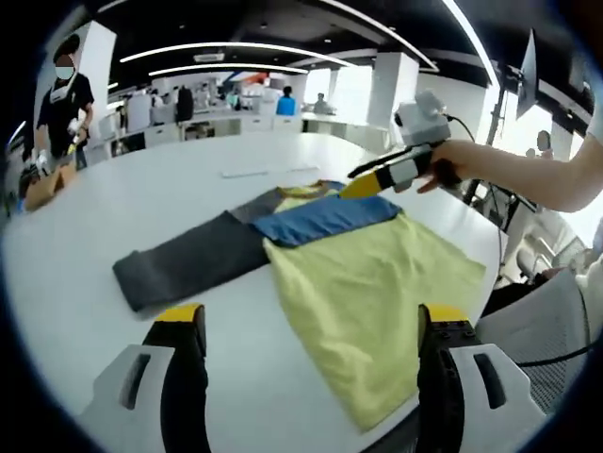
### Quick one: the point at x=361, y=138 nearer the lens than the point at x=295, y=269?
no

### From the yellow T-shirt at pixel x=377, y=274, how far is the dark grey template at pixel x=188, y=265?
roughly 25.9 cm

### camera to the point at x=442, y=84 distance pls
roughly 327.3 cm

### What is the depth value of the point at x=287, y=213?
roughly 36.0 cm

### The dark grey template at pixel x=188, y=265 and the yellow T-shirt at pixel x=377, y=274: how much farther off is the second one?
roughly 3.8 cm

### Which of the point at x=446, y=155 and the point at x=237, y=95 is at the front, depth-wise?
the point at x=446, y=155

